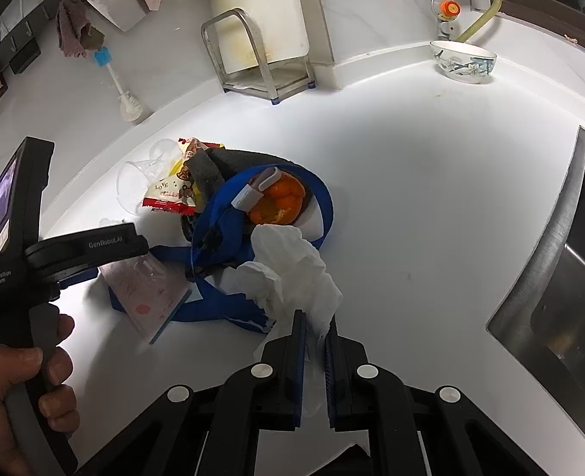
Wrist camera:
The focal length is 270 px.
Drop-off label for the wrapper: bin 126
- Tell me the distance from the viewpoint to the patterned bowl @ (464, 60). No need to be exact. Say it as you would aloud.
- Twenty-seven centimetres.
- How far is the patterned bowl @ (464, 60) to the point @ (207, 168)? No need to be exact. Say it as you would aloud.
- Thirty-nine centimetres.
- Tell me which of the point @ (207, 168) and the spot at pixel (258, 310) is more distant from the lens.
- The point @ (207, 168).
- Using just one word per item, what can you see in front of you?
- Gripper, counter, bowl, bag, wrapper, rack, sink
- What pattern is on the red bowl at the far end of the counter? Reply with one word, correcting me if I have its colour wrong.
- White
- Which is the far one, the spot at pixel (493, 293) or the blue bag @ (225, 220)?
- The blue bag @ (225, 220).
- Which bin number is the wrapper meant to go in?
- Bin 126
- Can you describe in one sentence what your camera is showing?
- A black gripper reaches over a pale counter towards a pile of plastic wrappers and a blue-edged bag, with a metal rack, a bowl and part of a sink further around.
